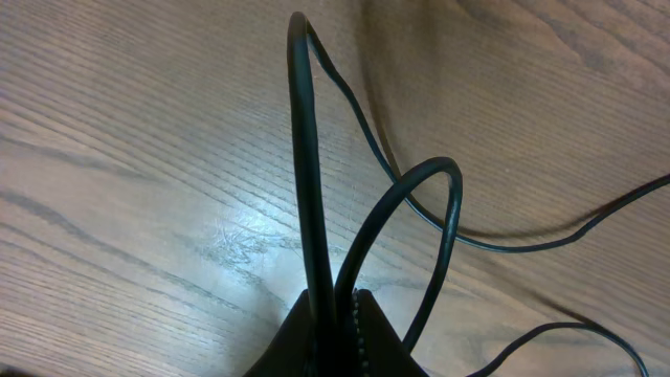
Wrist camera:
[INFO] camera-to-spot at (x=253, y=254) distance: 10.1 inches.
[INFO] viewer distance to the spot at (x=51, y=304): 10.5 inches.
[INFO] depth reading for the spot at (x=423, y=263): 10.1 inches.
[INFO] distance from the spot at (x=574, y=228) to the spot at (x=253, y=254): 9.5 inches.
[INFO] est. distance the spot at (x=81, y=201) to the spot at (x=61, y=110): 2.6 inches.
[INFO] the spot at (x=81, y=201) range from camera: 9.8 inches.
[INFO] spatial distance the spot at (x=51, y=304) to the spot at (x=423, y=263): 11.6 inches.
